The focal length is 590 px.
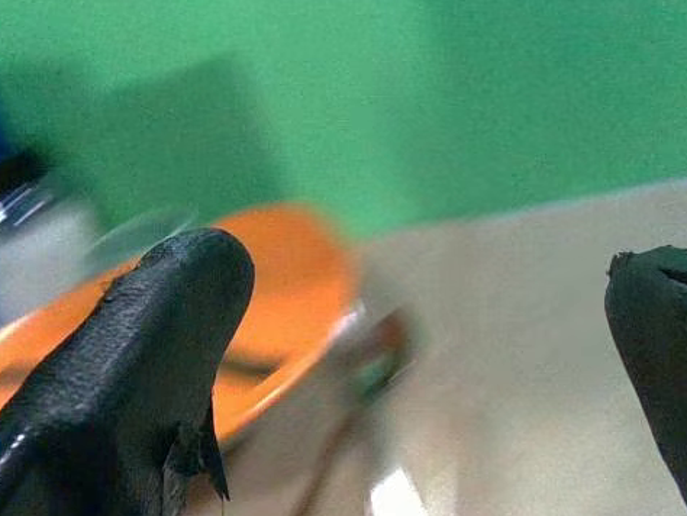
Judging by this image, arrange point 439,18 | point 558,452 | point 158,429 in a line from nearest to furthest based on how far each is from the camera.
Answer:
point 158,429 → point 558,452 → point 439,18

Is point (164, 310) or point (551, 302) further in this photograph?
point (551, 302)

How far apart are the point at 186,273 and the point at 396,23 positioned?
398 millimetres

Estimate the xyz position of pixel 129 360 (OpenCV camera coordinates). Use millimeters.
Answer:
(-23, 11, 66)

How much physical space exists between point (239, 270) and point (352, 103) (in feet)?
1.281

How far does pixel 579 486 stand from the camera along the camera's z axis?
0.256 metres

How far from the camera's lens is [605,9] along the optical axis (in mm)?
401

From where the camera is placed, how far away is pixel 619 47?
0.411 metres

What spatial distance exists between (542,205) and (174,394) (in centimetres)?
45.1

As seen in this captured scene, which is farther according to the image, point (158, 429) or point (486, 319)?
point (486, 319)

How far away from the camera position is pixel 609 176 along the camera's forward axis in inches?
18.12

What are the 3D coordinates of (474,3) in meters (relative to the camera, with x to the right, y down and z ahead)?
(0.095, -0.185, 0.414)

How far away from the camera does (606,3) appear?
1.309 feet

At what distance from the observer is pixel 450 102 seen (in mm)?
453

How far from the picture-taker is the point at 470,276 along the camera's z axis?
0.426 meters

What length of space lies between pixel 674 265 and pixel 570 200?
0.417 m

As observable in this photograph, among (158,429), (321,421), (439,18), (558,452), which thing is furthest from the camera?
(439,18)

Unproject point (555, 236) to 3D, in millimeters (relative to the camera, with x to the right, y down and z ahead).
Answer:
(159, -16, 435)

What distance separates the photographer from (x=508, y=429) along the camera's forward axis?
0.967ft

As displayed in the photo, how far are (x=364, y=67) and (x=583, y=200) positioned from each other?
206 millimetres

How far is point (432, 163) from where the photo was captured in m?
0.481

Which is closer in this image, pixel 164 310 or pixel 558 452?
pixel 164 310

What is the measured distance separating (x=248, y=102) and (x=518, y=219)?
0.241m
